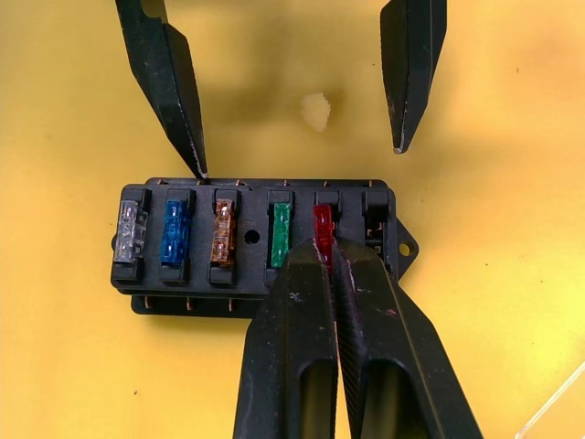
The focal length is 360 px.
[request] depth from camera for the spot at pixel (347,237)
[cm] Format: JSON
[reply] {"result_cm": 11.8}
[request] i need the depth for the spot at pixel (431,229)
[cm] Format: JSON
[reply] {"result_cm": 14.4}
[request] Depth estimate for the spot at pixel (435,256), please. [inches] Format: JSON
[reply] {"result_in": 5.6}
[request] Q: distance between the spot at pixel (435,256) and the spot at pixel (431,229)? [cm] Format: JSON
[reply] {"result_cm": 1.1}
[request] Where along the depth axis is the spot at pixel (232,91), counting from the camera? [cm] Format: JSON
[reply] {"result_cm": 15.9}
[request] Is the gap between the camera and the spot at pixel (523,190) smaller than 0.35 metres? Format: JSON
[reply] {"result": true}
